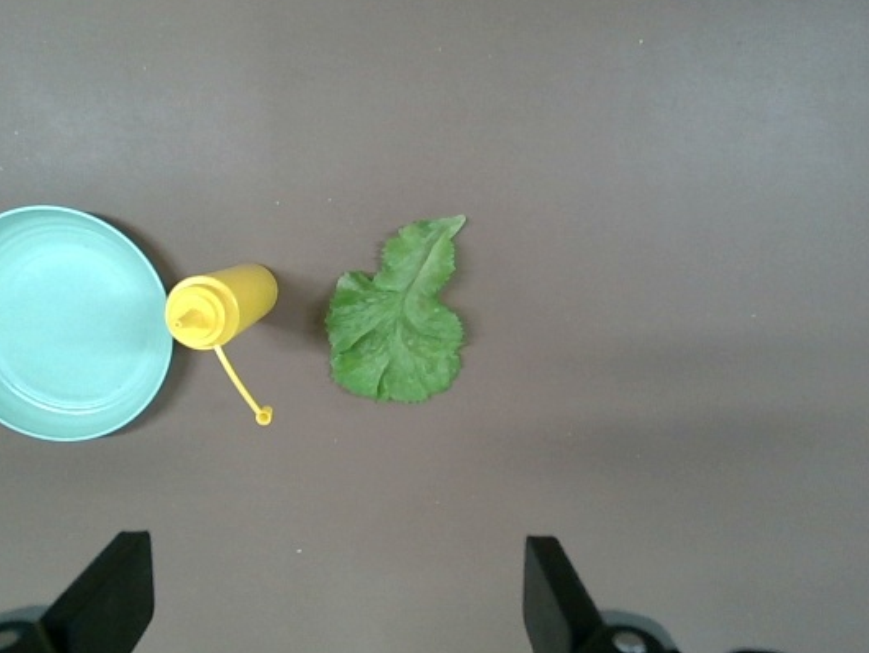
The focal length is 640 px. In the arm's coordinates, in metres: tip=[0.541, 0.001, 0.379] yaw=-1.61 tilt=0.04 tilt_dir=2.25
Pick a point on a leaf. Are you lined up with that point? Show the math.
Leaf: at (397, 319)
Where the gripper would land: (381, 327)
Offset right in the picture ~ 0.014 m
Offset up in the picture ~ 0.007 m
Picture right, in the arm's axes = (cos(yaw), sin(yaw)) = (cos(-1.61), sin(-1.61)) = (-0.039, -0.999)
Picture up, in the arm's axes = (-sin(yaw), cos(yaw)) = (0.999, -0.039)
Move = offset right * picture right + offset up * picture up = 0.014 * (-0.039, -0.999) + 0.007 * (0.999, -0.039) = (0.006, -0.014) m
New position = tip + move = (0.541, 0.001) + (0.006, -0.014) = (0.547, -0.013) m
Length of the move = sqrt(0.006**2 + (-0.014)**2) = 0.015 m
Lined up (within 0.02 m)? 0.015 < 0.02, so yes
